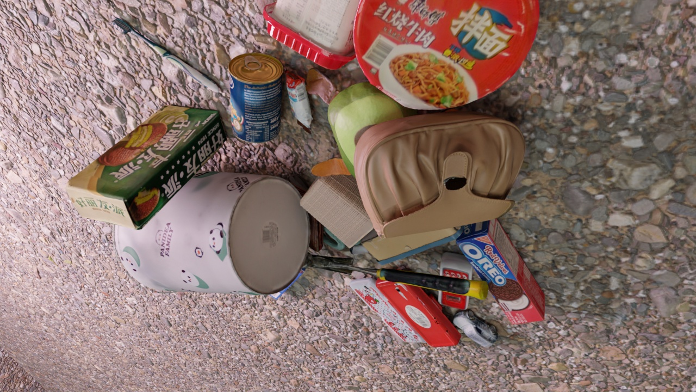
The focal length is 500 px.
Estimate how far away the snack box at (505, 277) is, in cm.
79.1
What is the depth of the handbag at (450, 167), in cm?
60.7
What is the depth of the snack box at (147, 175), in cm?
77.8
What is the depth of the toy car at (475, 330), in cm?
93.9
